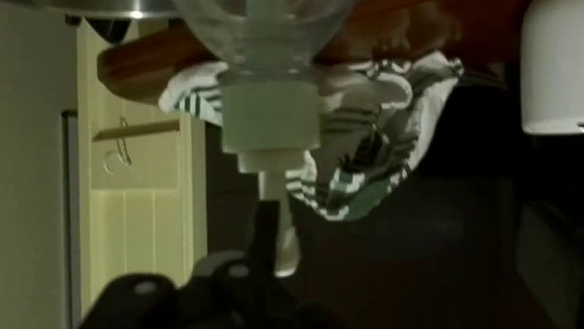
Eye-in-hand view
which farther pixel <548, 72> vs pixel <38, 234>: pixel <38, 234>
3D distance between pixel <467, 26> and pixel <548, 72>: 107 millimeters
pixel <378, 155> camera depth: 556 millimeters
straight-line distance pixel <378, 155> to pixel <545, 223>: 410 millimeters
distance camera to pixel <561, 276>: 137 millimeters
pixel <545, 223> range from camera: 147 millimeters
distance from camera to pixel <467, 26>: 453 millimeters
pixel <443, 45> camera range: 508 millimeters
